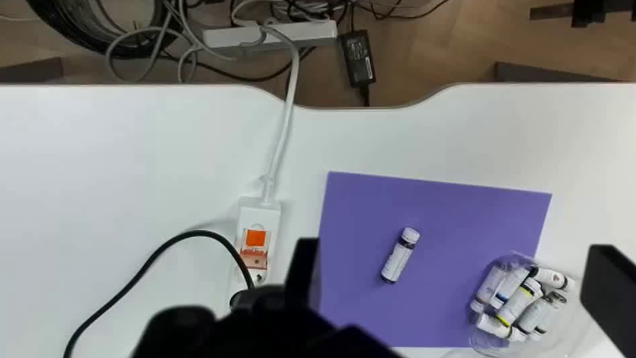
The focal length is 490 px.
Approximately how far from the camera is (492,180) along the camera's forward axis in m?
0.660

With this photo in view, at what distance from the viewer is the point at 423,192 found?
64.9 cm

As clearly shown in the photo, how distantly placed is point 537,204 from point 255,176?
39.8cm

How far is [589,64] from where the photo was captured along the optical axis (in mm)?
1411

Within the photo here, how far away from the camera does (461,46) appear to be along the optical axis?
1.349m

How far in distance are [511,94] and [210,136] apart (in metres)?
0.386

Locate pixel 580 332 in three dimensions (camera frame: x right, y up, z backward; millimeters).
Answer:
(421, -247, -747)

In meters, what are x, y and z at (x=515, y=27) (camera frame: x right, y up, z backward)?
(0.552, 0.425, -1.355)

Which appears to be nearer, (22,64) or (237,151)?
(237,151)

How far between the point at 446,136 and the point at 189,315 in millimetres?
567

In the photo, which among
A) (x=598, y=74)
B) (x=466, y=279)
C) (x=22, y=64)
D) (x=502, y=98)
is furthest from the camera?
(x=598, y=74)

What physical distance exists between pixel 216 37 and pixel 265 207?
2.363ft

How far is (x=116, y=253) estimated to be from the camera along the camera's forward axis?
2.020 ft

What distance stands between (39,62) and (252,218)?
0.866m

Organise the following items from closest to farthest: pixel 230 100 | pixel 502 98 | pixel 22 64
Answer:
pixel 230 100 < pixel 502 98 < pixel 22 64

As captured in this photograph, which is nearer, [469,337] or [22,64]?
[469,337]

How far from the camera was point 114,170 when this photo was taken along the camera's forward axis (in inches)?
23.15

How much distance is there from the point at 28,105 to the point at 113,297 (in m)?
0.242

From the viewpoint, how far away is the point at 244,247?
608mm

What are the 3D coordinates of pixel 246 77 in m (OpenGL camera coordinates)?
(-0.177, 0.256, -1.283)

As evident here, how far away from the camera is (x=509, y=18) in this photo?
1346 millimetres

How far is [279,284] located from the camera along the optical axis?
645 mm

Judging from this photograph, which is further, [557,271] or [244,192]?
[557,271]
